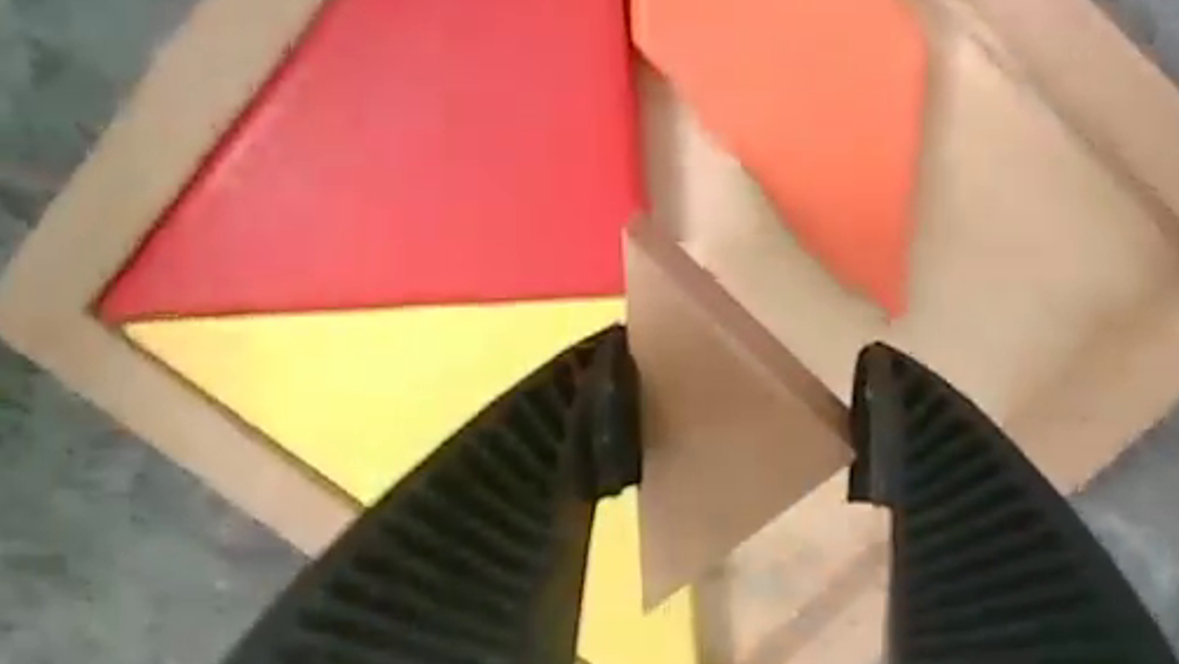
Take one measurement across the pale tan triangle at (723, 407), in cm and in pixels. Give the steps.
Actual size: about 2.2 cm
Opposite edges: (641, 413), (838, 401)
Size in the image = sqrt((838 - 641)^2 + (413 - 401)^2) = 197 px
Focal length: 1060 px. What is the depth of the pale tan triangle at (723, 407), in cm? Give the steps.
Depth = focal length * actual size / size in the image = 1060 * 2.2 / 197 = 11.8 cm
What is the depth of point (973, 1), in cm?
13.4
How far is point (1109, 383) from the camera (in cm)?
14.7
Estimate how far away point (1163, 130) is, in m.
0.137
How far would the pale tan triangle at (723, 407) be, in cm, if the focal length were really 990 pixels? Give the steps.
Depth = focal length * actual size / size in the image = 990 * 2.2 / 197 = 11.1 cm
